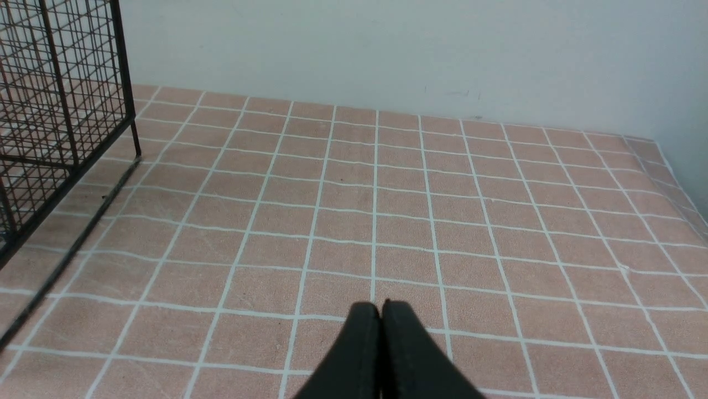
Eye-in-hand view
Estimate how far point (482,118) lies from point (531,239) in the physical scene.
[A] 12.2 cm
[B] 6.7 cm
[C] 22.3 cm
C
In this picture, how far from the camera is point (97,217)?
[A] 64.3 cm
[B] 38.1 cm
B
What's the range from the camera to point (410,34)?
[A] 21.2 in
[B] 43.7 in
A
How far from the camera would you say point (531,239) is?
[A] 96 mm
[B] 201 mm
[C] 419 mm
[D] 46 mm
C
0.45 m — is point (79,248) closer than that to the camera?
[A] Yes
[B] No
A
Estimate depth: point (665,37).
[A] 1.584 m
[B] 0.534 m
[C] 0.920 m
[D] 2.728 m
B
